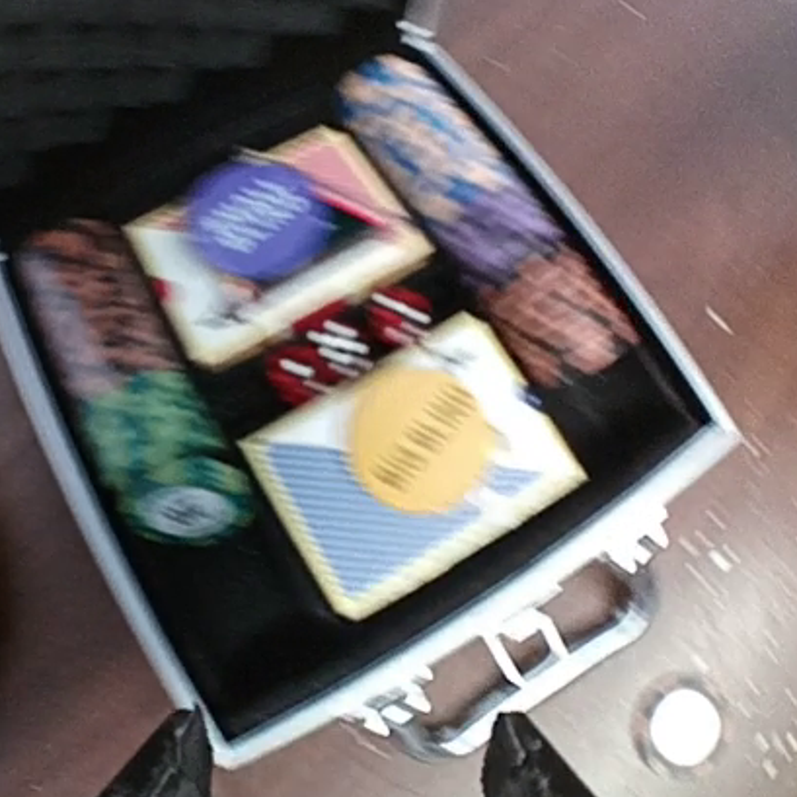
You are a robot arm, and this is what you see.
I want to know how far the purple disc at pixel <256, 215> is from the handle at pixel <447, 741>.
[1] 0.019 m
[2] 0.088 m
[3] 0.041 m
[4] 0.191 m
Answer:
4
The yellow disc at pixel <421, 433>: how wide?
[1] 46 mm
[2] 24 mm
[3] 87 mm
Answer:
1
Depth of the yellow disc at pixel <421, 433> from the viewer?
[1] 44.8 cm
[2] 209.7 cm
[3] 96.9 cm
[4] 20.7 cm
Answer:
4
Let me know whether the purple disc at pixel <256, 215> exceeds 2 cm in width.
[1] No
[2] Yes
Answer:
2
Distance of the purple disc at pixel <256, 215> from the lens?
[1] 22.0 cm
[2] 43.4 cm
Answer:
1
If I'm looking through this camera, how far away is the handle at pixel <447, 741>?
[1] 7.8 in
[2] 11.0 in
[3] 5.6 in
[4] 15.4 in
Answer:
1
